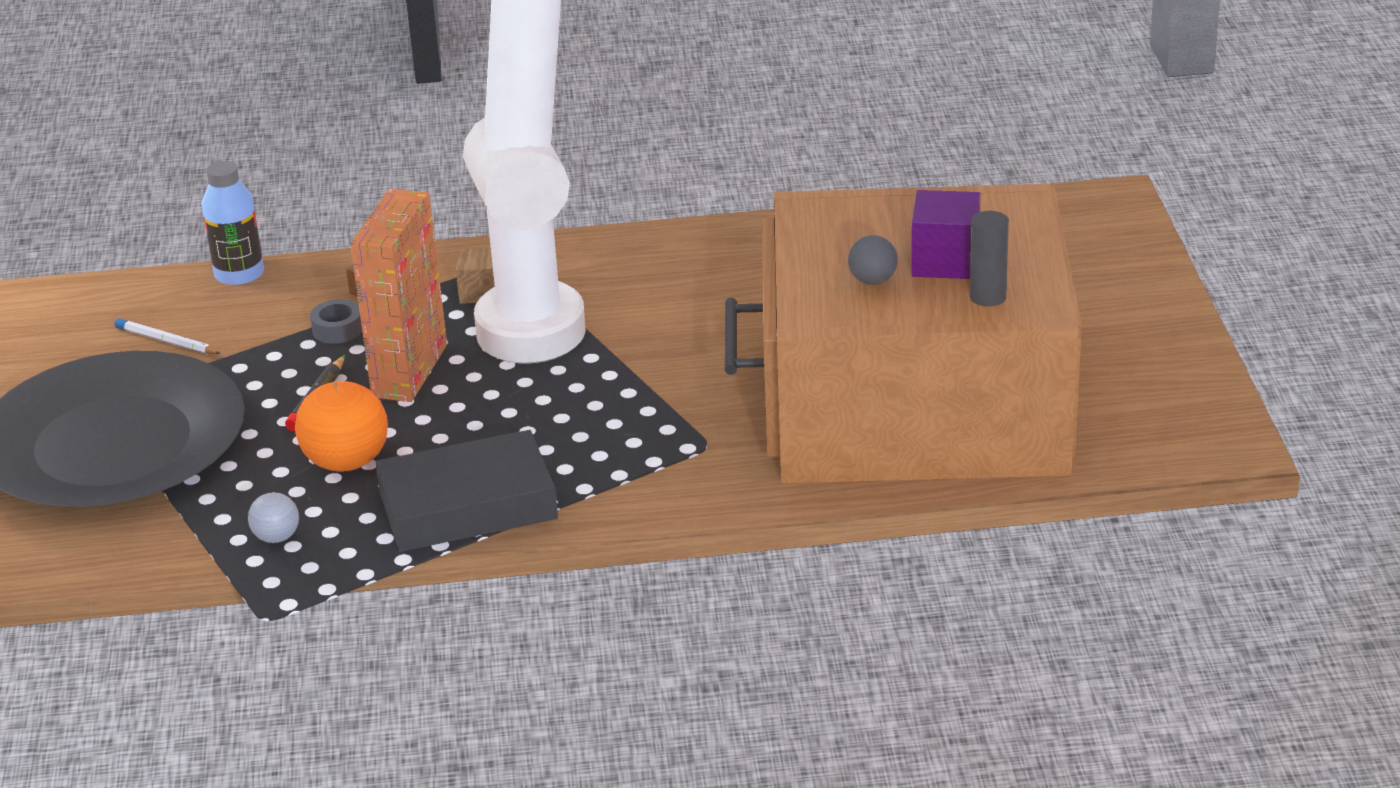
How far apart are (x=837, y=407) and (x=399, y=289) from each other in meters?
0.414

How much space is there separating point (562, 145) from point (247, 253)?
1745mm

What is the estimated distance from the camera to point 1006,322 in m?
2.188

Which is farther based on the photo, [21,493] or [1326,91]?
[1326,91]

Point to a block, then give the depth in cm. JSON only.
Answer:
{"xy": [943, 233], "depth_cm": 222.3}

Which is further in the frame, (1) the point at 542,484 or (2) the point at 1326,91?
(2) the point at 1326,91

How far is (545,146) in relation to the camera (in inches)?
92.19

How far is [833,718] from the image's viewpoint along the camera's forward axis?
10.161 feet

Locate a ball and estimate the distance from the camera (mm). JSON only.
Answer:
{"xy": [872, 260], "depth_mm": 2217}

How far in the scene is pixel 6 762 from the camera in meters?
3.095

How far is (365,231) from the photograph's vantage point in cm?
231.9

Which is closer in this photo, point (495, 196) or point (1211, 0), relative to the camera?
point (495, 196)

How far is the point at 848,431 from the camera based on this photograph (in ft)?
7.340

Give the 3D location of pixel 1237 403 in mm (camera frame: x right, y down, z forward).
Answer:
(484, 9, 2339)

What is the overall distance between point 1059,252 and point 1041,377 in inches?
5.30

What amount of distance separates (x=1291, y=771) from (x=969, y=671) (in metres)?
0.402

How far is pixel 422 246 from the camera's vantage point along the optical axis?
7.779ft

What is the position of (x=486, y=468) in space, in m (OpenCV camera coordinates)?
(-0.184, 0.064, 2.243)

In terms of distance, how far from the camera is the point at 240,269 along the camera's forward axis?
8.432ft
